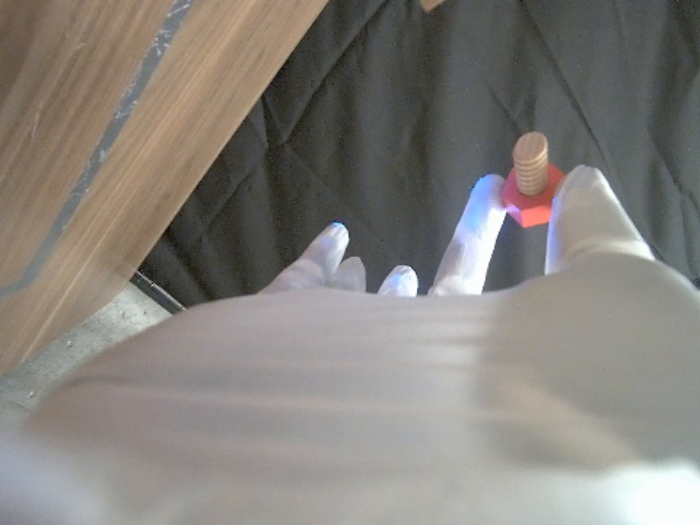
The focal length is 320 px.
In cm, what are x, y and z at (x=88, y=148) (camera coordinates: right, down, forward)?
(-20.4, -8.3, 29.8)

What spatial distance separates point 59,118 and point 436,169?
440 millimetres

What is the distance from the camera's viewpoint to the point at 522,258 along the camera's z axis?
1.878 feet

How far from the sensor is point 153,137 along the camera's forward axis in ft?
1.208

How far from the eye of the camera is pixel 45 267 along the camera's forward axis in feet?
1.261

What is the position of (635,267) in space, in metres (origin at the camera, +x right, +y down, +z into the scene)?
(0.062, 0.001, 0.062)

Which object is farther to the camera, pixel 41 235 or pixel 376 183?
pixel 376 183

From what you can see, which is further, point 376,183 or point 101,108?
point 376,183

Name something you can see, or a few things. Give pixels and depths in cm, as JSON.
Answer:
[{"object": "screw", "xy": [530, 165], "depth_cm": 11.4}]

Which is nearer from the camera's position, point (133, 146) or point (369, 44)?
point (133, 146)

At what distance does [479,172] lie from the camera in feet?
1.724

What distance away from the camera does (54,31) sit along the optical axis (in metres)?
0.206

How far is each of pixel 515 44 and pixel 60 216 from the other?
57.5 cm

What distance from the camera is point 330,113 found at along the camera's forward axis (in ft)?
1.708

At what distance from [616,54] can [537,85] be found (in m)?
0.122

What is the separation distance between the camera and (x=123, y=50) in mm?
251

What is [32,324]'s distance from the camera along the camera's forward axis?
46.1 cm

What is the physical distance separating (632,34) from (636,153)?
0.552 ft
